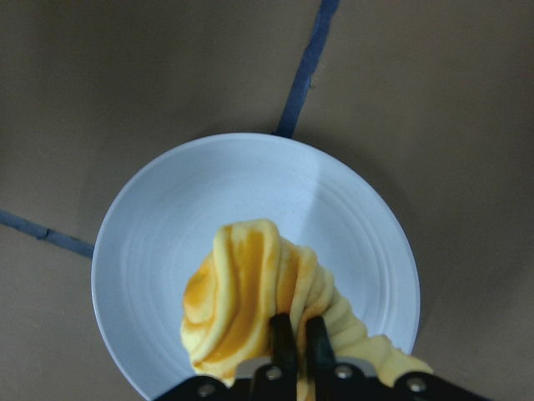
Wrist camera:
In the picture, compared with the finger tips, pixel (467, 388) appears lower.
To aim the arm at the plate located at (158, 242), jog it 3 in left and 1 in up.
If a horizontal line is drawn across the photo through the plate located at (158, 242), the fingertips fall below it.
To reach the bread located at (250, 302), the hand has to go left.
